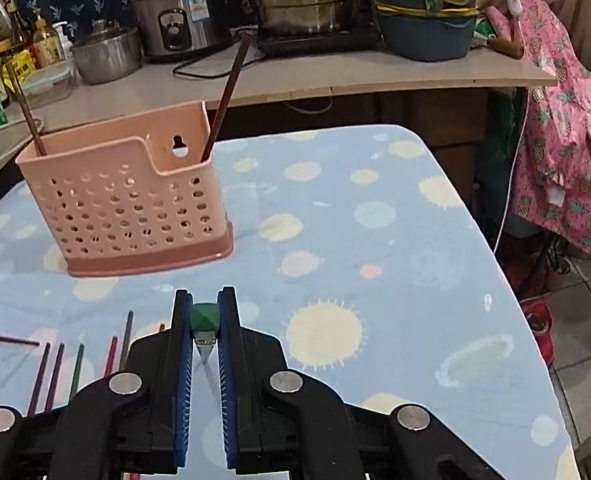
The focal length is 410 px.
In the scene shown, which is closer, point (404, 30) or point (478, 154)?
point (404, 30)

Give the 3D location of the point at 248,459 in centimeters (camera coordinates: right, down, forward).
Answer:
(-0.6, 3.8, 6.4)

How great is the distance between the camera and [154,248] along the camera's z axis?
1.270 ft

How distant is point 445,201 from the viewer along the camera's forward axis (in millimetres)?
446

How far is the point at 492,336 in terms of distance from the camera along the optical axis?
0.995ft

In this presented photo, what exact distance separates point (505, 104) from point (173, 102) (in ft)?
2.445

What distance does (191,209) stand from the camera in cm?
37.2

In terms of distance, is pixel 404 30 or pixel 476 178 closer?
pixel 404 30

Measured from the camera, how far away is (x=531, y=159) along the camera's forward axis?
2.763ft

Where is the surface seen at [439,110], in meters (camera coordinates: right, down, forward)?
(0.325, -0.268, 0.825)

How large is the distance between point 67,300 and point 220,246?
17.1cm

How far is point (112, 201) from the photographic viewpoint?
0.349 meters

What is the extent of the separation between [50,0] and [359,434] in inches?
58.57

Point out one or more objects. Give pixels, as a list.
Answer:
- green chopstick (205, 319)

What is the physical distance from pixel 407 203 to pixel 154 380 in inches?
15.97

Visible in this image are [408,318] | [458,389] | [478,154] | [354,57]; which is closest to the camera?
[458,389]

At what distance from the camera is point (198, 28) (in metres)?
0.884

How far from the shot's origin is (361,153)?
21.56 inches
